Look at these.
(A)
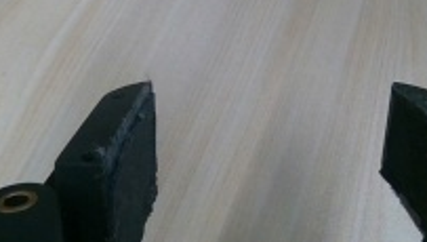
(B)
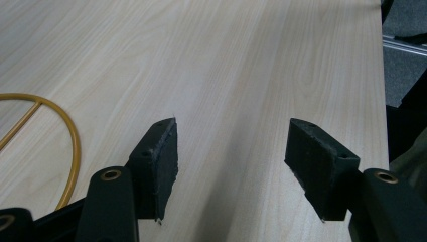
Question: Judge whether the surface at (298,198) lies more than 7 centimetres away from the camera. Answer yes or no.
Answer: yes

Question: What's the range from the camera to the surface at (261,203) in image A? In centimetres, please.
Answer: 17.1

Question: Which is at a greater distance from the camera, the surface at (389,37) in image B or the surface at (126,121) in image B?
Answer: surface at (389,37) in image B

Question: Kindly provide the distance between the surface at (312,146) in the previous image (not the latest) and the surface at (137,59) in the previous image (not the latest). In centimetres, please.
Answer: 8.3

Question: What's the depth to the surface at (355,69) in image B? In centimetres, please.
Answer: 21.9

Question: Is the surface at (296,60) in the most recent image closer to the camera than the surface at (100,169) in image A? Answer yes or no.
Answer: no

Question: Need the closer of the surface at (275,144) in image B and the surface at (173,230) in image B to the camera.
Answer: surface at (173,230) in image B

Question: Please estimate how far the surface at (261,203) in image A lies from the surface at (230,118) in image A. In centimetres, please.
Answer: 3.6

